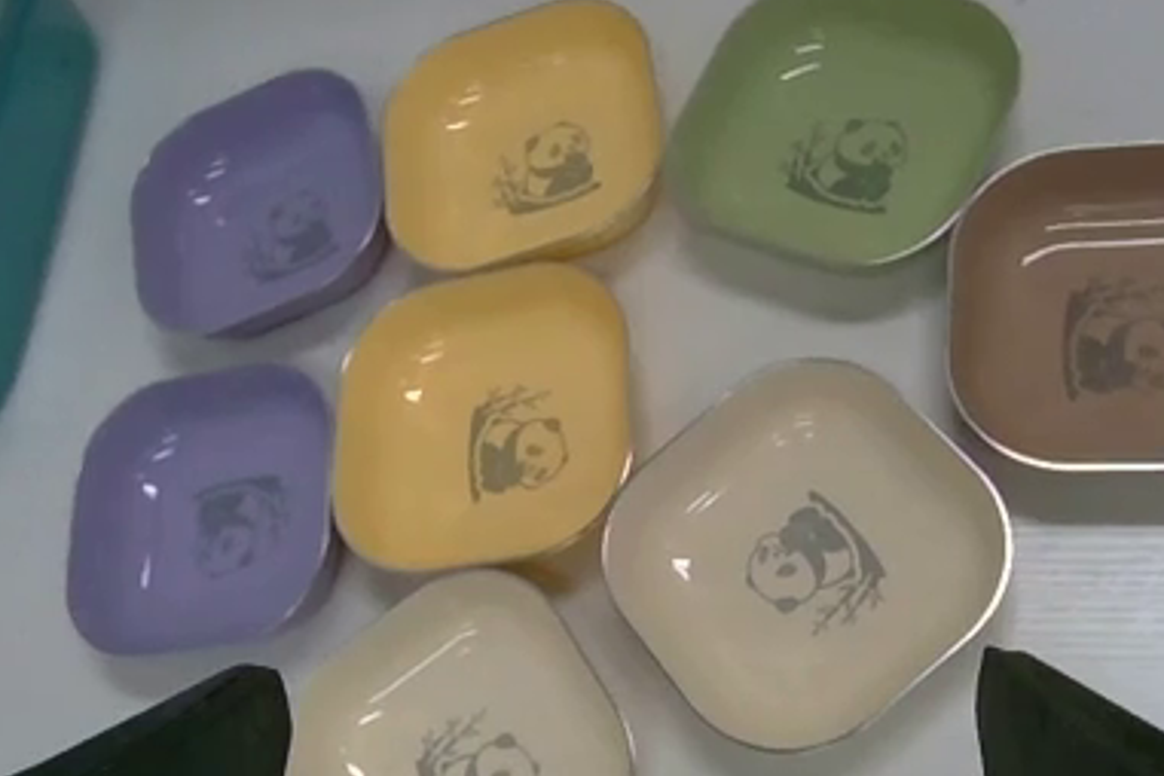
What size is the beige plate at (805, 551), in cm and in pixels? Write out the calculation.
Real size ≈ 14.7 cm
Edge pixels: (665, 668), (942, 438)
Size in the image = sqrt((942 - 665)^2 + (668 - 438)^2) = 360 px
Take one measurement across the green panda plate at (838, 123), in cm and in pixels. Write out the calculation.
Real size ≈ 14.0 cm
Edge pixels: (708, 70), (989, 164)
Size in the image = sqrt((989 - 708)^2 + (164 - 70)^2) = 296 px
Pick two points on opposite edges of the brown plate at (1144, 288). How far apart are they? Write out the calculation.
Real size ≈ 13.7 cm
Edge pixels: (1145, 145), (1145, 468)
Size in the image = 468 - 145 = 323 px
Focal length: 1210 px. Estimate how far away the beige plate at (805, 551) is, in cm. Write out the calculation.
Depth = focal length * real size / size in the image = 1210 * 14.7 / 360 = 49.4 cm
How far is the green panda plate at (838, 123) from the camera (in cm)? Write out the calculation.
Depth = focal length * real size / size in the image = 1210 * 14.0 / 296 = 57.2 cm
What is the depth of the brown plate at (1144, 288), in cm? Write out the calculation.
Depth = focal length * real size / size in the image = 1210 * 13.7 / 323 = 51.3 cm
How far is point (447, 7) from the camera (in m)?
0.668
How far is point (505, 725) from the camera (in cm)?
51.8
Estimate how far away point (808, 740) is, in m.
0.479
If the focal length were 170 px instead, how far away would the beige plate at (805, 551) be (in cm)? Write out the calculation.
Depth = focal length * real size / size in the image = 170 * 14.7 / 360 = 6.9 cm
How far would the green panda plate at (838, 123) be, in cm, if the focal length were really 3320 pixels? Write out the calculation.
Depth = focal length * real size / size in the image = 3320 * 14.0 / 296 = 157.0 cm
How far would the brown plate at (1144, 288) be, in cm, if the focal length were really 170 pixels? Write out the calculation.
Depth = focal length * real size / size in the image = 170 * 13.7 / 323 = 7.2 cm
